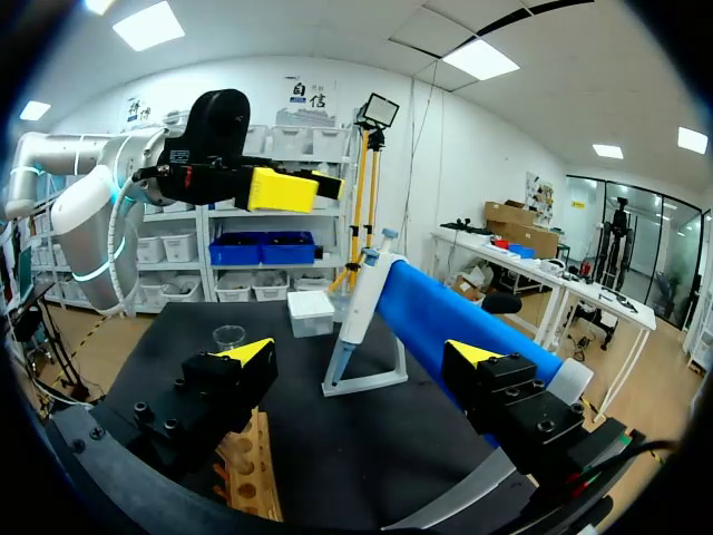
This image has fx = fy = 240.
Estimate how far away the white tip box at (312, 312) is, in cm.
56.5
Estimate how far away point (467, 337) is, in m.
0.149
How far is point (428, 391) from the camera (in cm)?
38.4
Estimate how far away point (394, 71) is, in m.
2.054
